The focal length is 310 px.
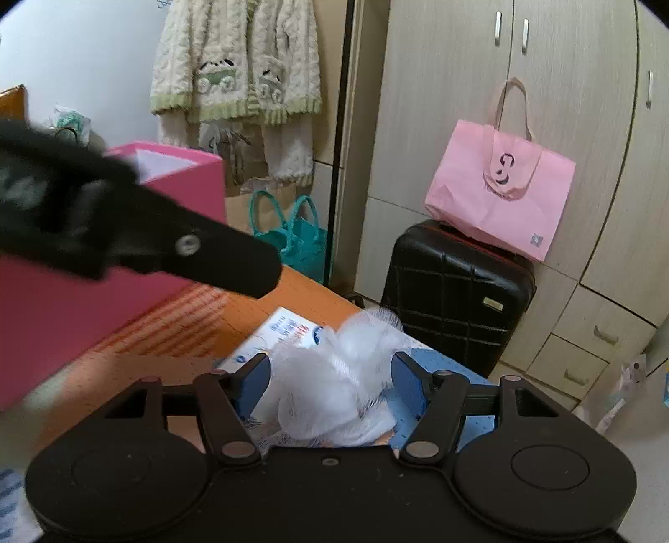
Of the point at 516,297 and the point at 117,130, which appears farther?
the point at 117,130

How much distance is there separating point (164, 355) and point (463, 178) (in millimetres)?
693

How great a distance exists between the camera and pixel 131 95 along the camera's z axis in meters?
0.98

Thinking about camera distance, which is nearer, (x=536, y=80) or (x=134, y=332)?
(x=134, y=332)

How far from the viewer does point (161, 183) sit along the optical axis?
0.20 metres

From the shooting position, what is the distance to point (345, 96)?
2.050 feet

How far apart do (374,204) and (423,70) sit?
0.45m

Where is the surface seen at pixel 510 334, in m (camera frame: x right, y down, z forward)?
(0.421, 0.104, 0.633)

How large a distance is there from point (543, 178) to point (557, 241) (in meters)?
0.21

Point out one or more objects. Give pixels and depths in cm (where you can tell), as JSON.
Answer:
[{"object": "blue mat", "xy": [476, 426]}, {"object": "packet", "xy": [284, 330], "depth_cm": 20.9}]

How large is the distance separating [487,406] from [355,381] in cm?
8.0

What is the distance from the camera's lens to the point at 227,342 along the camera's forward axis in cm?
22.3

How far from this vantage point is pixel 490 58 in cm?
53.9

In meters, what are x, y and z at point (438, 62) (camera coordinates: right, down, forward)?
(0.289, -0.606, 0.625)

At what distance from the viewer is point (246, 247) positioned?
0.09m

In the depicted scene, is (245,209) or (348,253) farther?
(348,253)

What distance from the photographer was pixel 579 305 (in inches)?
26.79

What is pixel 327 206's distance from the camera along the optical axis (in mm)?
1212
